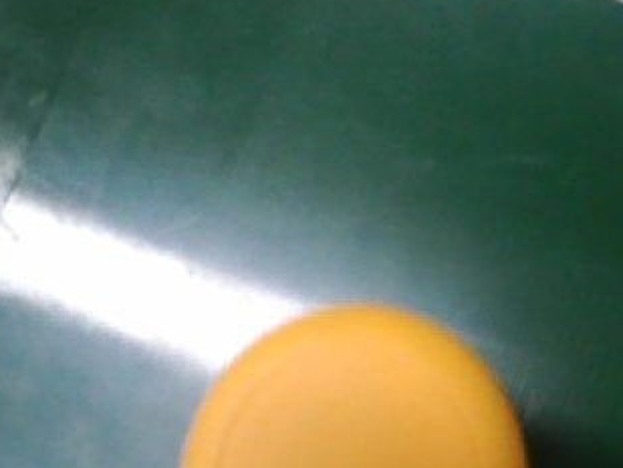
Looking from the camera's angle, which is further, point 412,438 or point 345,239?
point 345,239

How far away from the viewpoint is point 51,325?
0.190 meters

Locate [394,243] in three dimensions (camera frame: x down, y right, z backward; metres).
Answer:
(0.002, 0.015, -0.185)

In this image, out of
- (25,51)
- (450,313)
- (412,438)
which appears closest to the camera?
(412,438)

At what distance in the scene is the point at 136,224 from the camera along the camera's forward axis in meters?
0.192

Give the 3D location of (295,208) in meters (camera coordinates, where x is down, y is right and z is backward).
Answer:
(-0.005, -0.003, -0.189)

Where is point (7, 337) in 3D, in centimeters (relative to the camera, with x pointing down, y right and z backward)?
(2.0, -5.7, -19.1)

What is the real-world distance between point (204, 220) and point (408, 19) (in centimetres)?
5.5

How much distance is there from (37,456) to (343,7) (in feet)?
0.336

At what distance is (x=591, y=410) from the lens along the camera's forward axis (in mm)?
174

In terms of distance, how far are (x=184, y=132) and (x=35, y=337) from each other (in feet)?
0.157

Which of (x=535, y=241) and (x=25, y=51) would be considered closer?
(x=535, y=241)

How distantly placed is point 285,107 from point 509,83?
0.043 meters

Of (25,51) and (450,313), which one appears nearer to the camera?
(450,313)

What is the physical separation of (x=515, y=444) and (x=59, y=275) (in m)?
0.104

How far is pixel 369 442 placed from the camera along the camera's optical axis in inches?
4.63

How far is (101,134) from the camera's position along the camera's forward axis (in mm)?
197

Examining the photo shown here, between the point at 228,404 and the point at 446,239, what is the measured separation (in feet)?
0.238

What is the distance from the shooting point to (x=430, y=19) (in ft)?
0.634

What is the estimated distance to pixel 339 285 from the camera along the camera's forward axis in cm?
18.5

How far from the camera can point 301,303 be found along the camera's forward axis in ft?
0.607

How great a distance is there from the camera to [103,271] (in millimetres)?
191

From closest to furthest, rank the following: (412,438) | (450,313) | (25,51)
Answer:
1. (412,438)
2. (450,313)
3. (25,51)
